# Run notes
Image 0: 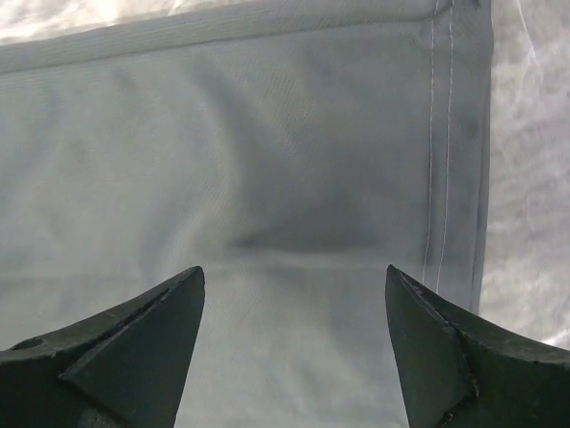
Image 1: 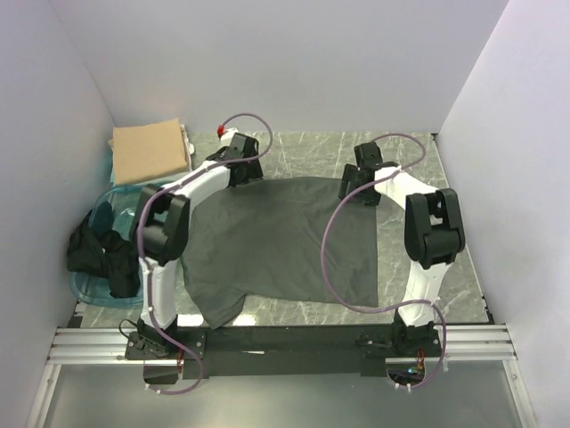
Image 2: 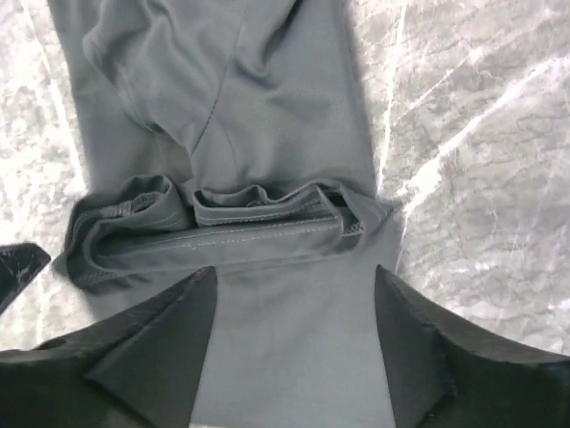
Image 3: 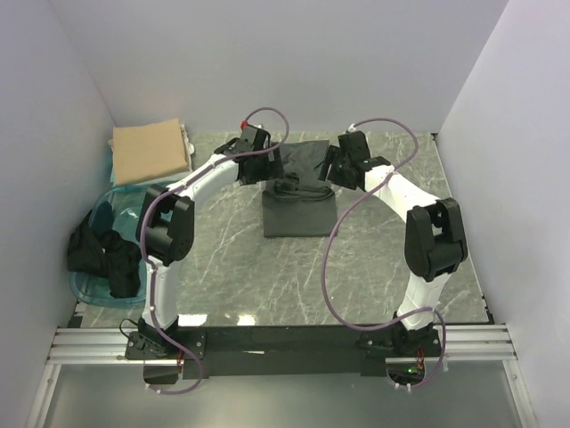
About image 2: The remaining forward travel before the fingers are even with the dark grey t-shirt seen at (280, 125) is 11.6 cm.
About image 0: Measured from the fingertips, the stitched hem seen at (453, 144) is 8.0 cm away.
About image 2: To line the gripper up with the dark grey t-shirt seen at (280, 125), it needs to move 1.2 cm to the left.
